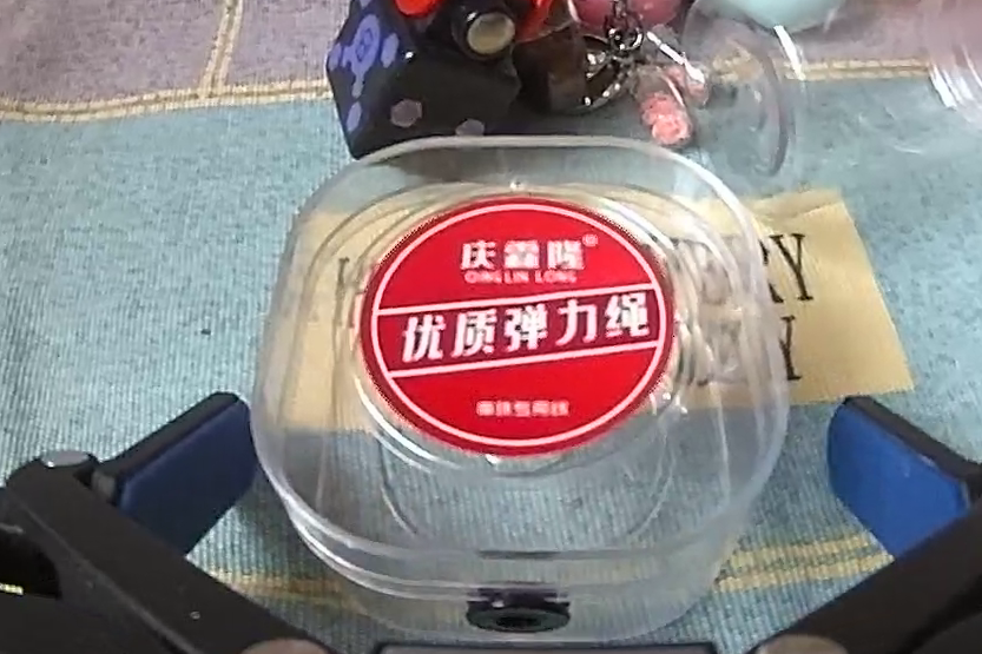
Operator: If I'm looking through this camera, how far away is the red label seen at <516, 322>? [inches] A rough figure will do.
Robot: 5 inches
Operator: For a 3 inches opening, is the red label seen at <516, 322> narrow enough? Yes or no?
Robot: yes
